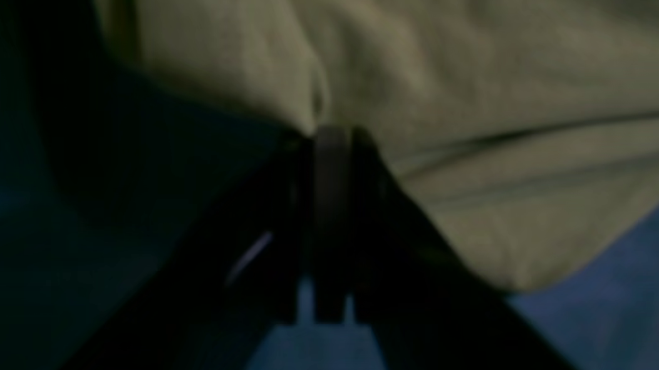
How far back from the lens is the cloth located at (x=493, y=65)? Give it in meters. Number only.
0.143

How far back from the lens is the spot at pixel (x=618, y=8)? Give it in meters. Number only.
0.151

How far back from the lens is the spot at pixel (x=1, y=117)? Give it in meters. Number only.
0.122

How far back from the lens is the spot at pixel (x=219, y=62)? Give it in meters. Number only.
0.114

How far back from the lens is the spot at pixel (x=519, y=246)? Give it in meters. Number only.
0.153

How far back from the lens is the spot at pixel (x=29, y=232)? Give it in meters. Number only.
0.126

